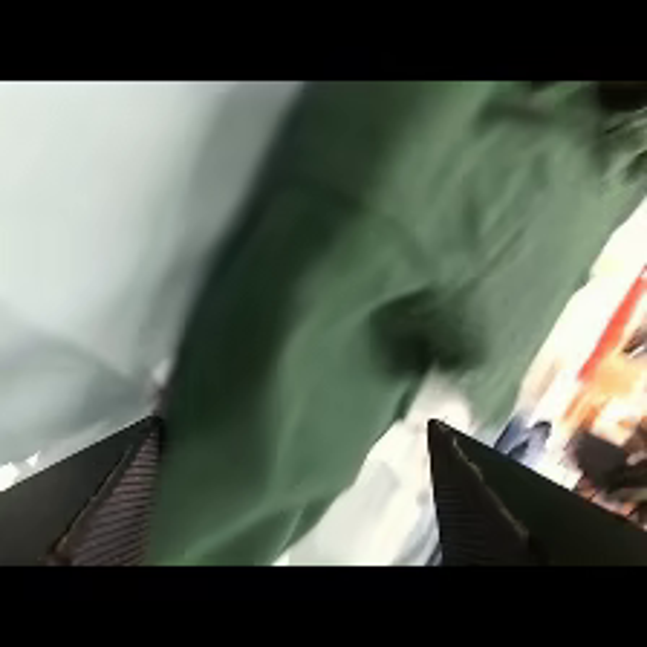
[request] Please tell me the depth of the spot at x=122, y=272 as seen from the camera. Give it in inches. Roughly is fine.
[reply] I'd say 5 inches.
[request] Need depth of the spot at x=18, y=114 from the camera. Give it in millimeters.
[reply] That's 105 millimeters.
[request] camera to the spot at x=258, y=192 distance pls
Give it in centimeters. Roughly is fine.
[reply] It's roughly 16 centimeters from the lens.
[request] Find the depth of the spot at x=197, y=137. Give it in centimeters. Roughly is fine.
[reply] I'd estimate 13 centimeters.
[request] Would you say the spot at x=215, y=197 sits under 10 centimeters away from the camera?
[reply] No.
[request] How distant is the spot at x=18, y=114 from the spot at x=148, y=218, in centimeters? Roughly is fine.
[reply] 4 centimeters or so.
